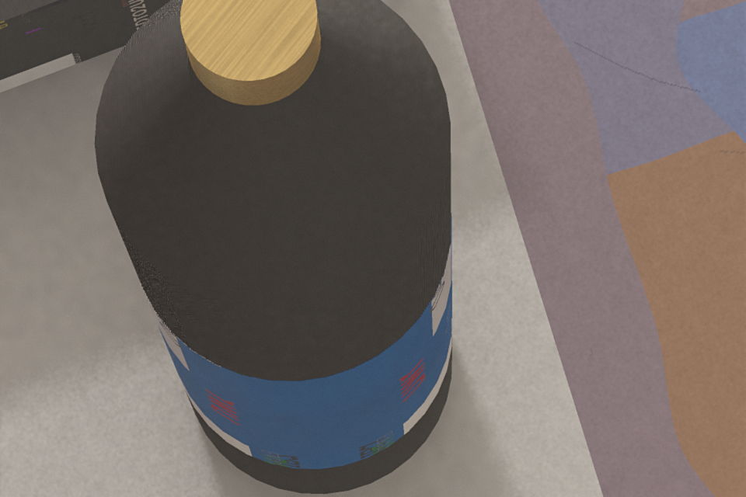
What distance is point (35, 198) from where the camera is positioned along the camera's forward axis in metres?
0.903

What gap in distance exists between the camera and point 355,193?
0.631 metres

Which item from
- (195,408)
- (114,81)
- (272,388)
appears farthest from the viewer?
(195,408)

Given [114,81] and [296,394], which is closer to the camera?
[114,81]

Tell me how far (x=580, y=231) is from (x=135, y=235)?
274 mm

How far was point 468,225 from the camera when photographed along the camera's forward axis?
89.6cm

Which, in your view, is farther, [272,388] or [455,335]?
[455,335]

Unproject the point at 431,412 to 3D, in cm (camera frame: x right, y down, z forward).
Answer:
(1.9, 5.2, 85.1)

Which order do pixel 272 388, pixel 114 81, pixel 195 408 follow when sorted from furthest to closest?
pixel 195 408 → pixel 272 388 → pixel 114 81

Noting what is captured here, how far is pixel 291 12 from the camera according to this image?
0.586 m

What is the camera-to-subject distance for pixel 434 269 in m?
0.707

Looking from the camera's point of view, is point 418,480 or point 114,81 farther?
point 418,480

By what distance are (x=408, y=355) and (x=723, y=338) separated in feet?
0.555

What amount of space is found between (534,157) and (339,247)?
27.2cm

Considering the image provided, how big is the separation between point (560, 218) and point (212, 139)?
30.0 cm

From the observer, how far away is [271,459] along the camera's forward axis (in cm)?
82.7

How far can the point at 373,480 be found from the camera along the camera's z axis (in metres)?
0.869

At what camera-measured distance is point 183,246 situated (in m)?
0.642

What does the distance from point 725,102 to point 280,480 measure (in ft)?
0.653

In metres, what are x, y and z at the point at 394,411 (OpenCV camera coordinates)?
(0.006, 0.049, 0.797)

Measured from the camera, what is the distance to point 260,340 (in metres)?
0.682

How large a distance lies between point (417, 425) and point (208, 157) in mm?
243

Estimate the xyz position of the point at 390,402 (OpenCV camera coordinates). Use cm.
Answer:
(0.5, 4.5, 78.3)
